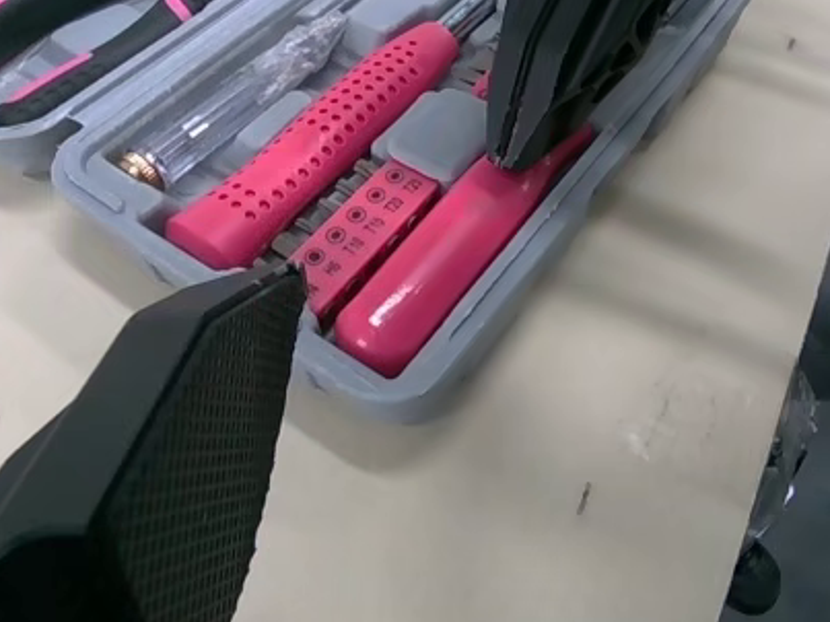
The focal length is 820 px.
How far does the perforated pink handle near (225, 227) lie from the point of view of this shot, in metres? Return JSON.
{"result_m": 0.190}
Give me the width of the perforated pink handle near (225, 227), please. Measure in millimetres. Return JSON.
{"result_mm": 19}
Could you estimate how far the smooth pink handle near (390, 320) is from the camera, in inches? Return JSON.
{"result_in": 6.9}
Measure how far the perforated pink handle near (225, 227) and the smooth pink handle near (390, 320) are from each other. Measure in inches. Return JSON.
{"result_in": 1.9}
